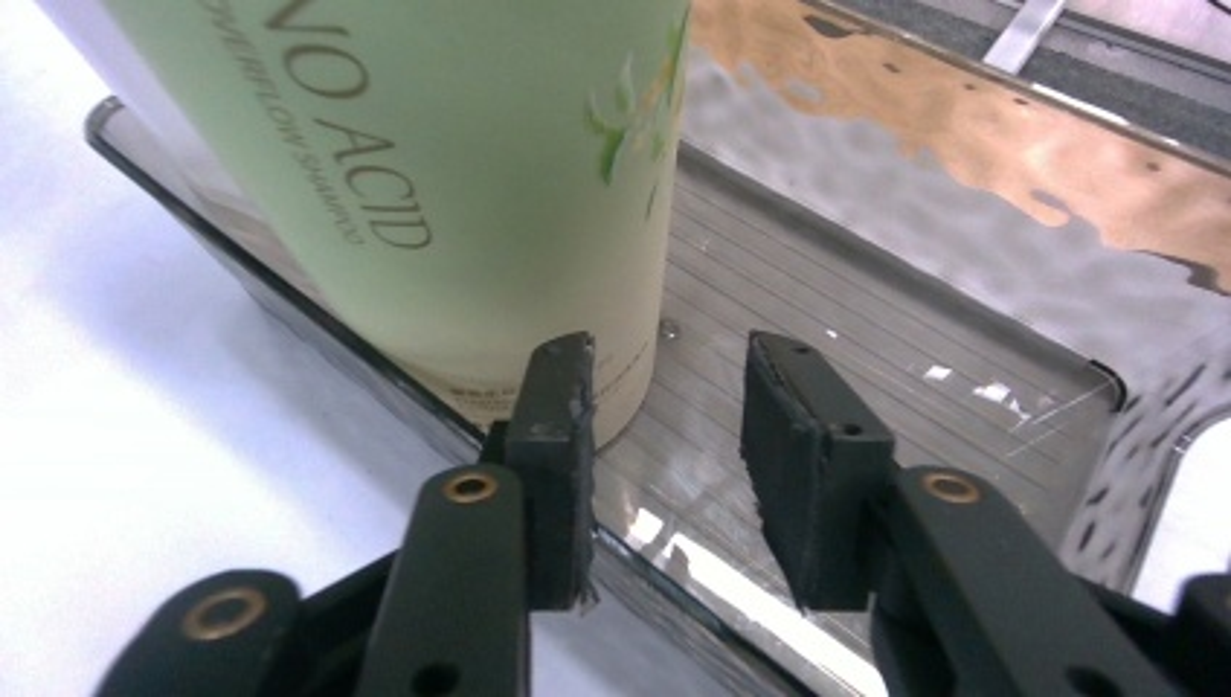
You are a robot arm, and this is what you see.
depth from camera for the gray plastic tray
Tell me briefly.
Depth: 20.0 centimetres.
